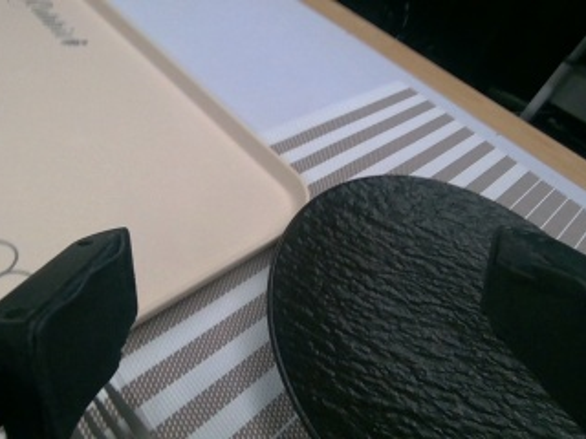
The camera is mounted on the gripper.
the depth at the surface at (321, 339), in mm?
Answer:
Roughly 190 mm.
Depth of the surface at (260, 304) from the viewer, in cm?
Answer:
About 21.2 cm.
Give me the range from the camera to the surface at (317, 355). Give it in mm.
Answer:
Somewhere near 183 mm.
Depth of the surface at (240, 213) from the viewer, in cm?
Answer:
About 24.5 cm from the camera.
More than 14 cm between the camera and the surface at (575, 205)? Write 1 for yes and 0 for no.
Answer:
1
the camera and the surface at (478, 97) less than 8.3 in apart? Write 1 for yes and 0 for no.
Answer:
0
